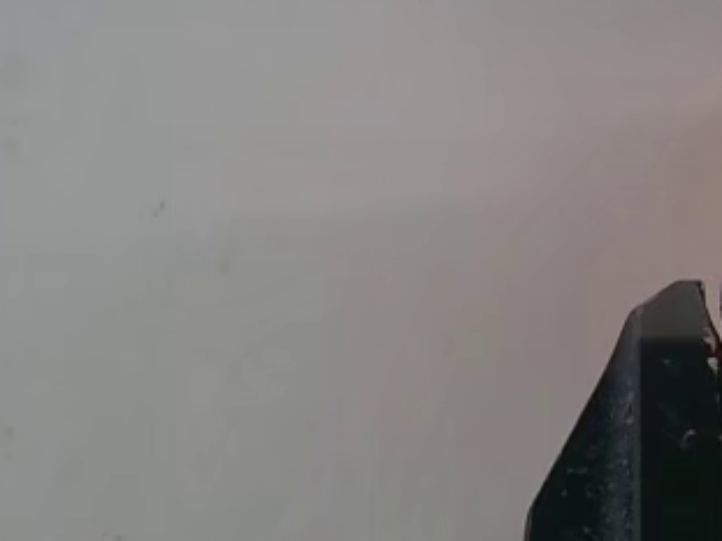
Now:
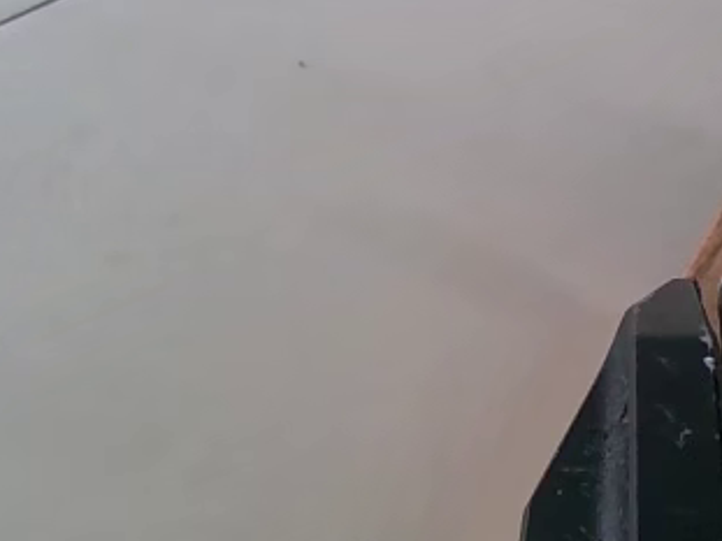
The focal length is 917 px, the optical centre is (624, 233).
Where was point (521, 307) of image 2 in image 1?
[637, 131]
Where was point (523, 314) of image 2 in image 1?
[644, 139]
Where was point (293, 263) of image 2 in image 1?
[348, 160]
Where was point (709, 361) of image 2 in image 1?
on the gripper
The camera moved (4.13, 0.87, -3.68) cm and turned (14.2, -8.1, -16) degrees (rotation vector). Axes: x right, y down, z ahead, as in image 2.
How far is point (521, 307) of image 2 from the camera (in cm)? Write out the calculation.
In image 1: (637, 131)
Lens distortion: small
Corrected for the turn = (637, 131) rotated by (-14.2, 8.1, 16) degrees = (763, 383)
Shift in x = 763 - 521 = 242 px
Pixels from centre = 763 - 624 = 139 px
Depth = (focal length × move right - pixels from centre × move ahead) / shift = (917 × 4.13 - 139 × (-3.68)) / 242 = (3787.21 - (-511.52)) / 242 = 4298.73 / 242 = 17.8 cm
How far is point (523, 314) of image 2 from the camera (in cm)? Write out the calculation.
In image 1: (644, 139)
Lens distortion: small
Corrected for the turn = (644, 139) rotated by (-14.2, 8.1, 16) degrees = (768, 393)
Shift in x = 768 - 523 = 245 px
Pixels from centre = 768 - 624 = 144 px
Depth = (focal length × move right - pixels from centre × move ahead) / shift = (917 × 4.13 - 144 × (-3.68)) / 245 = (3787.21 - (-529.92)) / 245 = 4317.13 / 245 = 17.6 cm
